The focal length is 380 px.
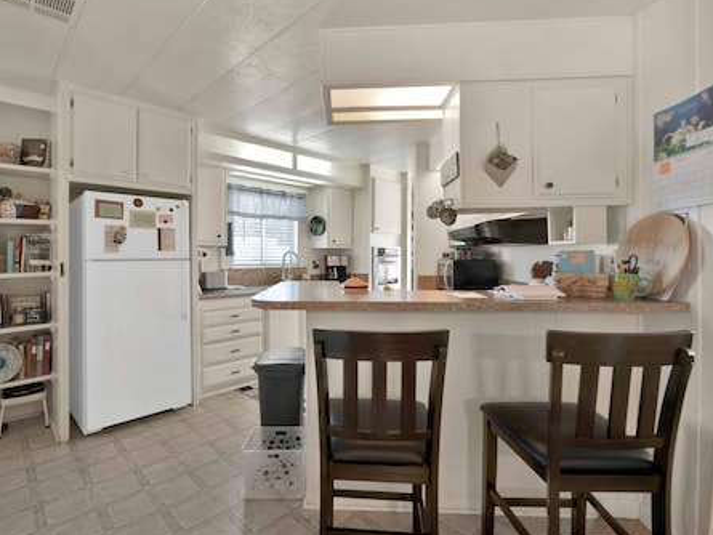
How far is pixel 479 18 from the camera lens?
194cm

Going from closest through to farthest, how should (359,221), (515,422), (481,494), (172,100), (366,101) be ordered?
(515,422) → (481,494) → (366,101) → (172,100) → (359,221)

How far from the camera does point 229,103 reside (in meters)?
2.88

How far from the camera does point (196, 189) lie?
3.10 meters

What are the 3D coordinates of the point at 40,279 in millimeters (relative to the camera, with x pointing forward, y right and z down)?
(2744, -2442, 91)

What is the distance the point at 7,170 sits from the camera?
2.46 m

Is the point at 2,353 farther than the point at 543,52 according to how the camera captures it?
Yes

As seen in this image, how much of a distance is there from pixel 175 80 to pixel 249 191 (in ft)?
6.09

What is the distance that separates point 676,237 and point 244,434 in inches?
104

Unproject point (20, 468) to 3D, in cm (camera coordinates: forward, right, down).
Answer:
(207, -197, 117)

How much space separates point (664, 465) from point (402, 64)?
77.1 inches

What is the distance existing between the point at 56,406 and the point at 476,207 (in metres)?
2.96

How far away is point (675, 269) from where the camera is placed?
5.33 ft

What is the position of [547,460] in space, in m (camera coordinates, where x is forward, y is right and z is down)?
(1.24, 0.59, 0.61)

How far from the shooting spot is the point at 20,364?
2469 millimetres

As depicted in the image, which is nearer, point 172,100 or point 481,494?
point 481,494

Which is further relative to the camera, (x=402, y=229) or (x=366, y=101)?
(x=402, y=229)

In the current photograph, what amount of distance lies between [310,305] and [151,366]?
6.08 feet

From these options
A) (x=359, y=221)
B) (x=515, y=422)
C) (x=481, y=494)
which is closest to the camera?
(x=515, y=422)

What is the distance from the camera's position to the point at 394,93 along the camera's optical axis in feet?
7.13

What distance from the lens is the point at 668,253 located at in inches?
66.3

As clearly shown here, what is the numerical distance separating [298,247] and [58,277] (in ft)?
9.07

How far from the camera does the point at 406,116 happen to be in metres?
2.47
